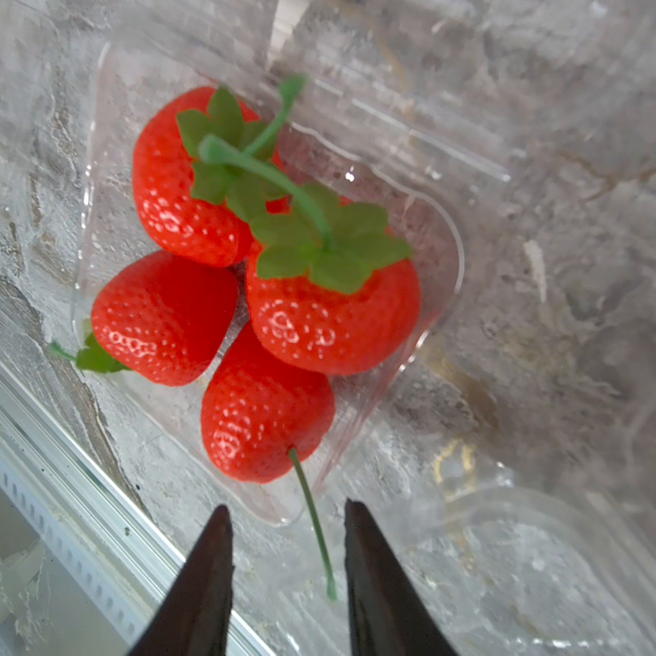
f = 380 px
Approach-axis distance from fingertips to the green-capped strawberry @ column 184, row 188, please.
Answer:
roughly 24 mm
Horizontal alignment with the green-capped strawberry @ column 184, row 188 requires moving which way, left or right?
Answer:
left
